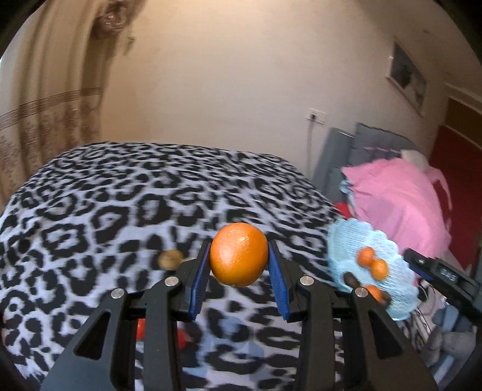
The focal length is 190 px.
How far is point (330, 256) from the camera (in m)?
0.220
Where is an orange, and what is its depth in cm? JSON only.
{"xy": [238, 254], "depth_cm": 10.0}
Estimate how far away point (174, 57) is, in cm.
83.7
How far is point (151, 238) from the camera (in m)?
0.238
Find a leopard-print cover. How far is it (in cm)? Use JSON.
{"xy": [89, 226], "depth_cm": 21.1}
